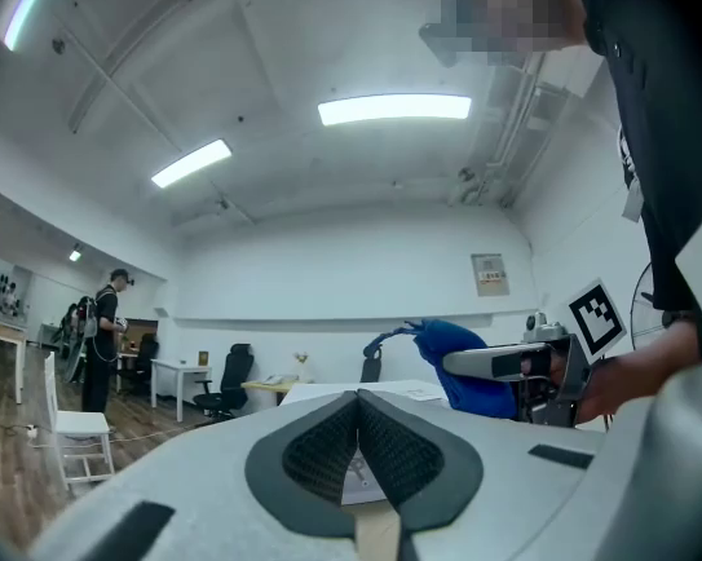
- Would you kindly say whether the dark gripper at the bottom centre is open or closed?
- Closed, with its tips together
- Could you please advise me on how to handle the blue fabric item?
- Grip the soft fabric firmly and keep its loose end from snagging on anything.
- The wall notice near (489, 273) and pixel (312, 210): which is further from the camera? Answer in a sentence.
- For the wall notice near (489, 273) versus pixel (312, 210), the deeper object is pixel (312, 210).
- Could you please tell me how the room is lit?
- By bright ceiling lights
